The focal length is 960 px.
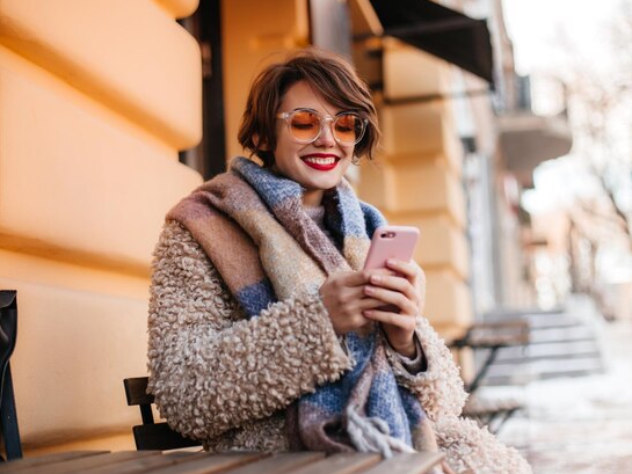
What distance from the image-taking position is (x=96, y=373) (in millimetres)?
2427

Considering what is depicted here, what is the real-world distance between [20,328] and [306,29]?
11.3 ft

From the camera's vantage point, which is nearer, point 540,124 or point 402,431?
point 402,431

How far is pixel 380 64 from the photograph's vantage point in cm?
770

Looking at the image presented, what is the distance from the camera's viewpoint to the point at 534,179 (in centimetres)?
3103

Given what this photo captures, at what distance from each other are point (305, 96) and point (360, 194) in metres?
5.26

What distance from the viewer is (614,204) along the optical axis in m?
24.3

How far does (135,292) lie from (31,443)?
882 millimetres

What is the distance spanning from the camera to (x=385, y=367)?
6.05ft

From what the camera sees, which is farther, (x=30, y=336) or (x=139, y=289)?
(x=139, y=289)

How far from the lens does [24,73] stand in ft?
7.29

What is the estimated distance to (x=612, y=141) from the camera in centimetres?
2081

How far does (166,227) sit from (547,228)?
54823 mm

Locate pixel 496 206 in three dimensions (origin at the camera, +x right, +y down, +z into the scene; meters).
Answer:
(3.62, -0.60, 19.31)

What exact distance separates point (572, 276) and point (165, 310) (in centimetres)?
3221

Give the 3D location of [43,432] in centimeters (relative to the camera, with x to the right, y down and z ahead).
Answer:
(-60, 43, 211)

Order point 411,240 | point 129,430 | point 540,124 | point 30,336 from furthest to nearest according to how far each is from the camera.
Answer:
point 540,124, point 129,430, point 30,336, point 411,240

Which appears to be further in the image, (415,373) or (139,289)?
(139,289)

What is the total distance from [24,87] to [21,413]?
70 centimetres

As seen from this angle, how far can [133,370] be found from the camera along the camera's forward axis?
2.69 metres

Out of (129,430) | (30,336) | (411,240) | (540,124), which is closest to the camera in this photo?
(411,240)

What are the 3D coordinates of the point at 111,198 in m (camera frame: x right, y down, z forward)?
(-0.55, -0.10, 2.59)

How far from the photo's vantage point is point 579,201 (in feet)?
85.6
